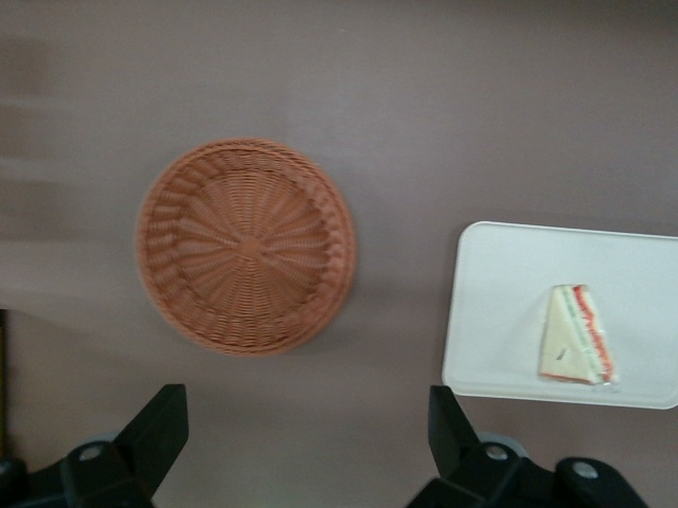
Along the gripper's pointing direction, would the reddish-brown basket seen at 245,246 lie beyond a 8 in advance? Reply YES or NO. YES
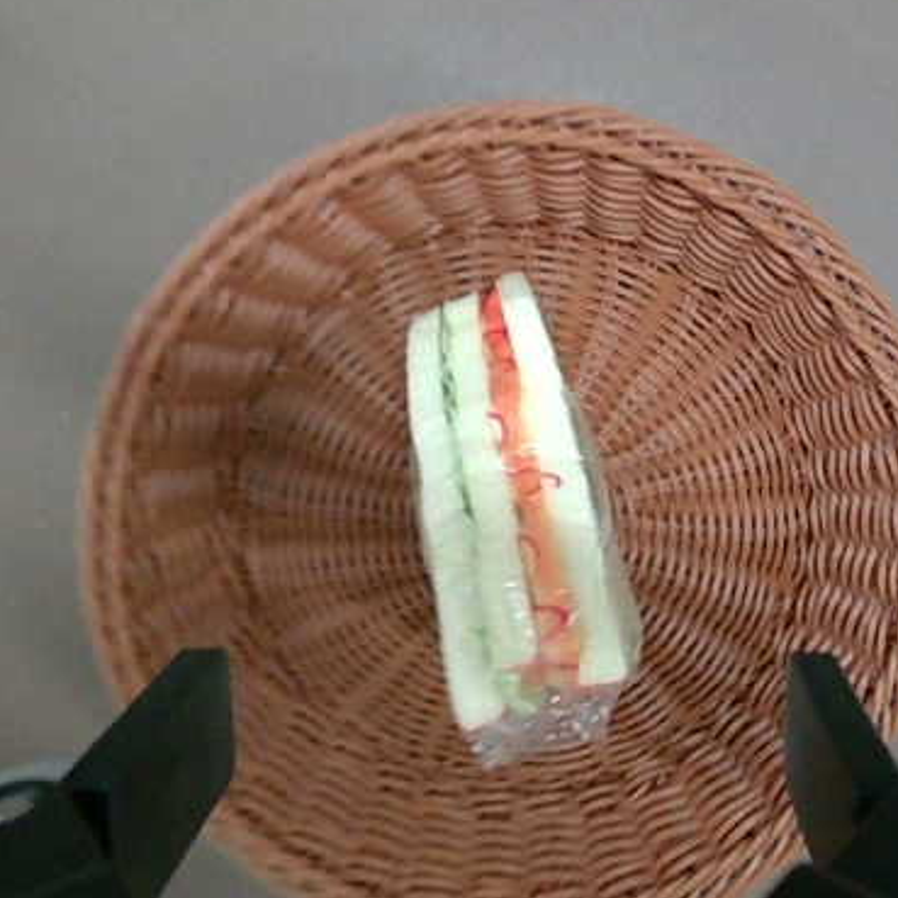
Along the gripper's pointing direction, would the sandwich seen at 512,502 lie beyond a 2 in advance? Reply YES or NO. YES
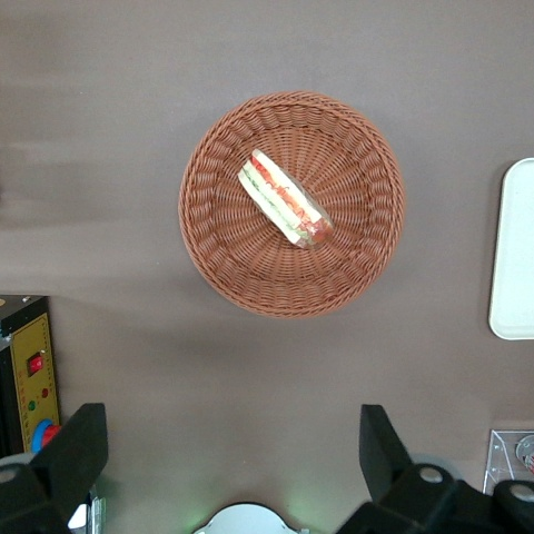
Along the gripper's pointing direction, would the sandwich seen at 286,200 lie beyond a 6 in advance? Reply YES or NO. YES
